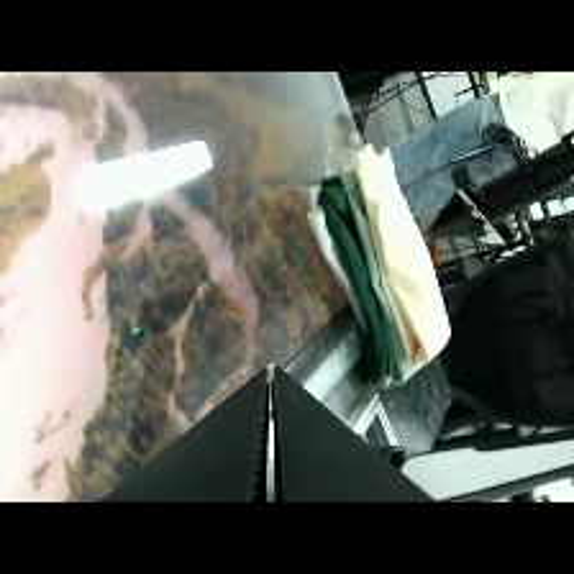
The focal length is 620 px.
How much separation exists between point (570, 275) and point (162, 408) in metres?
1.257

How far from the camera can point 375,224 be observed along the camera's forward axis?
93.1 cm

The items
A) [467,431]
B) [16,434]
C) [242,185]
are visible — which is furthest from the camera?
[467,431]

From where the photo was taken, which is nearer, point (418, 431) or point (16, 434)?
point (16, 434)

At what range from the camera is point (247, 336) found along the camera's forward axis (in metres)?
0.745

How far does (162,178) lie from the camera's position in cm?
68.0

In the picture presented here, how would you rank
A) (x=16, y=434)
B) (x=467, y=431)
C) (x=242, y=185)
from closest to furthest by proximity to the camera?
1. (x=16, y=434)
2. (x=242, y=185)
3. (x=467, y=431)

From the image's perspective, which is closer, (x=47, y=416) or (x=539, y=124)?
(x=47, y=416)

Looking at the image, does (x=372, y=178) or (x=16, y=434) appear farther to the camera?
(x=372, y=178)

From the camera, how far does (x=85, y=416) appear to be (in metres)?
0.527

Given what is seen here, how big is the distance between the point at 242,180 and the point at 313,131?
27.2 cm

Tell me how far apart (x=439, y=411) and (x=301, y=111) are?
614 millimetres

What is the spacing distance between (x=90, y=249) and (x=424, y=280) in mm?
627

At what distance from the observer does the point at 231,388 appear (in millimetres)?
699

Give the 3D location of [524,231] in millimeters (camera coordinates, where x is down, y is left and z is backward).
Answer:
(-253, -991, -2378)

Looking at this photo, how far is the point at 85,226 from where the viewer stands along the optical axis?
57.2 centimetres

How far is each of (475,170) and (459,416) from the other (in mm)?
895

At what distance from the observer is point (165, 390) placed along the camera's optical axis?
0.612 meters

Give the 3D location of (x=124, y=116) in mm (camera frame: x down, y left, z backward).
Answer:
(-191, 151, -651)

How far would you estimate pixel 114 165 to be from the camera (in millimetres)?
622

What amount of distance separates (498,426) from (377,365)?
0.913 meters

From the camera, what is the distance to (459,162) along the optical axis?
2.141 metres

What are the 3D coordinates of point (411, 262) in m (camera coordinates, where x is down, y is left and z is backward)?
(-0.057, -0.235, -1.005)
